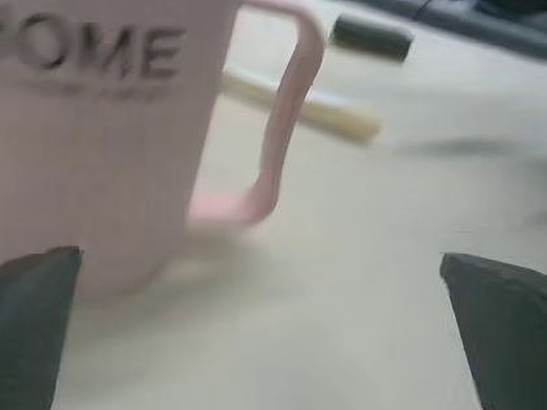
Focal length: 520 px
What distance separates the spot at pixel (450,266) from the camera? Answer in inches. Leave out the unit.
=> 4
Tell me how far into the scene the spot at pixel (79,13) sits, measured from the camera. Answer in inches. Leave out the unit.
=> 4
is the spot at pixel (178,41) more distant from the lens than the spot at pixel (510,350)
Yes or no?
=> yes
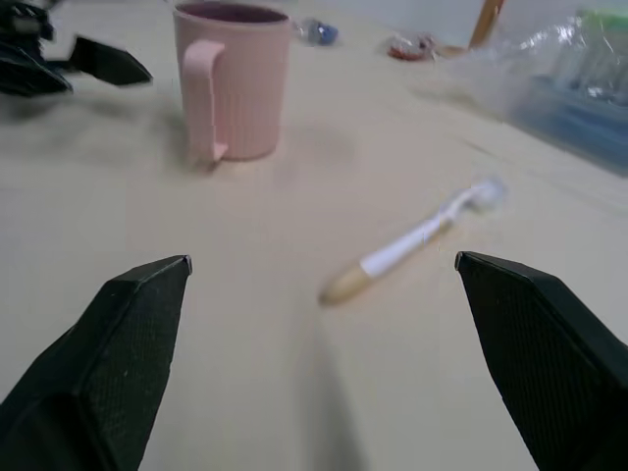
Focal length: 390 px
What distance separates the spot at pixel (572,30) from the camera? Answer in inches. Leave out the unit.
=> 16
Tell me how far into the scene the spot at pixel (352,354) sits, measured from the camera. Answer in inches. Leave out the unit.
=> 7
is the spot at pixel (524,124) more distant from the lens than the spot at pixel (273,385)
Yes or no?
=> yes
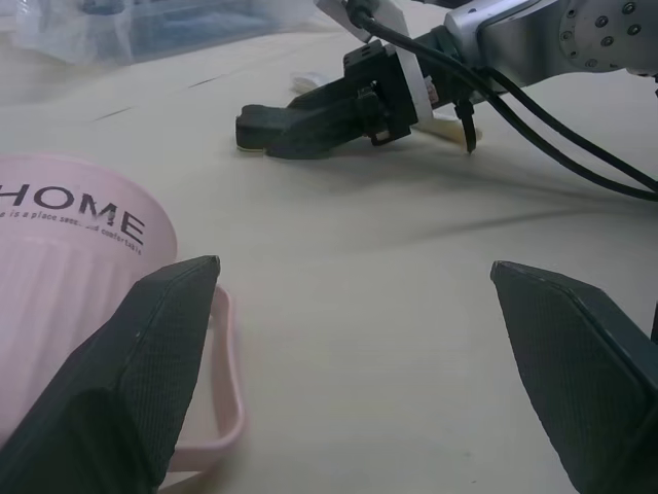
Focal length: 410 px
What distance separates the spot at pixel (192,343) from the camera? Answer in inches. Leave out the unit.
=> 3
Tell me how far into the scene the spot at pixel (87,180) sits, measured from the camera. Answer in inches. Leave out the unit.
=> 6
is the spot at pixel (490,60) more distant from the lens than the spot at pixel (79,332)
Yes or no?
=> yes
